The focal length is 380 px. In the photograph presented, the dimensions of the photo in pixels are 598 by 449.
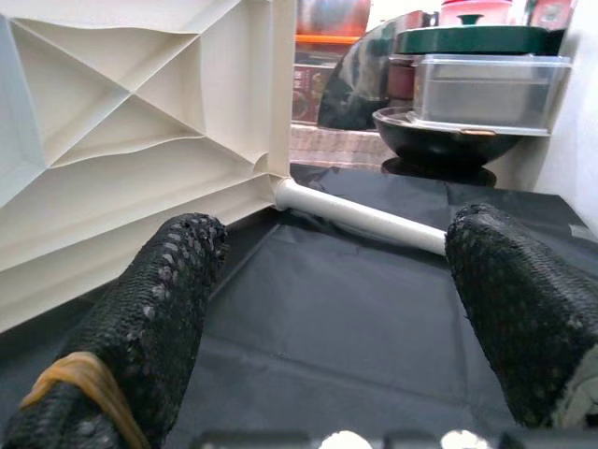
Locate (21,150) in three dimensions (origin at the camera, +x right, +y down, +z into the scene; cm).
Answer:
(-19.2, -4.8, 25.9)

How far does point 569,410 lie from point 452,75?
846 mm

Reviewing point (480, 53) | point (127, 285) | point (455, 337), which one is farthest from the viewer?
point (480, 53)

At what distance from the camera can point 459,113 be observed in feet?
2.705

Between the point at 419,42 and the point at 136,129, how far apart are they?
735 millimetres

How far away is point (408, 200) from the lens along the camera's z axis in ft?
2.188

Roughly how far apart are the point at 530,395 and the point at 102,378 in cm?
7.5

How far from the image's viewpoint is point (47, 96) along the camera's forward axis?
25.8 cm

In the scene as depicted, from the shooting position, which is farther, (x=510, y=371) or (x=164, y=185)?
(x=164, y=185)

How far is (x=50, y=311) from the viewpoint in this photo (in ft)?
1.160

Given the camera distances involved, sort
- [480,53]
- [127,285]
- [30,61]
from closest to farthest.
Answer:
[127,285]
[30,61]
[480,53]

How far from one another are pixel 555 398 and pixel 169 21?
365 mm

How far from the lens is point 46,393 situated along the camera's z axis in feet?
0.197

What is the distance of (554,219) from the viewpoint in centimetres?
61.1

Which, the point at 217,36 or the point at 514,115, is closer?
the point at 217,36

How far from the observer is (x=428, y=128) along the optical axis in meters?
0.838

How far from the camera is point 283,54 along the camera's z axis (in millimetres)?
461

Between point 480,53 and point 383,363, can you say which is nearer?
point 383,363

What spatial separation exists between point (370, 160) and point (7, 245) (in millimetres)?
1096

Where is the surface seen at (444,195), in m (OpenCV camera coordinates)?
(0.262, -0.044, 0.691)

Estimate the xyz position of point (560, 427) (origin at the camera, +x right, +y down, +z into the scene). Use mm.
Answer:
(41, 33, 60)

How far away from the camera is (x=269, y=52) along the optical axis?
44.3 cm
